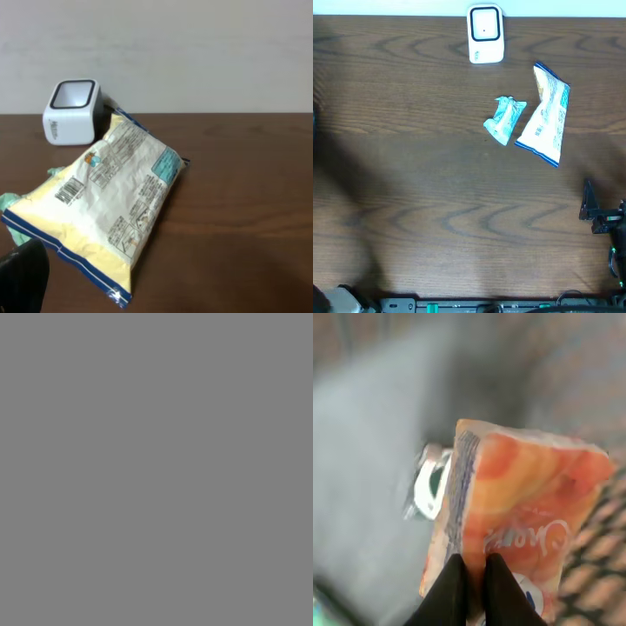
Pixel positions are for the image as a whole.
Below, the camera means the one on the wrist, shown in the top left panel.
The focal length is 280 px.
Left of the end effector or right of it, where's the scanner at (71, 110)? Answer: left
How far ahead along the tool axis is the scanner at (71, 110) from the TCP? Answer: ~39.5 centimeters
